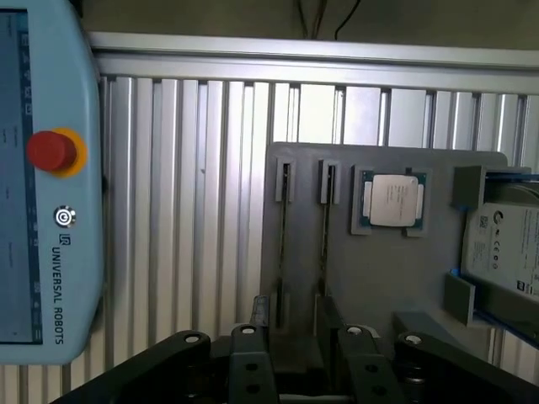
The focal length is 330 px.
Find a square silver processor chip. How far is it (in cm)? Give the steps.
Location: (392, 204)
Edge pixels: (390, 225), (391, 175)
Apparent size = √((391 - 390)² + (225 - 175)²) = 50 px
True size ≈ 4.2 cm
Depth = focal length · true size / apparent size = 330 · 4.2 / 50 = 27.7 cm
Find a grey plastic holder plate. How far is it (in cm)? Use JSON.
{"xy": [386, 271], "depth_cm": 28.9}
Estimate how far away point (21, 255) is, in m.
0.26
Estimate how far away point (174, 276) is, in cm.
30.0
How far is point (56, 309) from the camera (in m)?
0.26
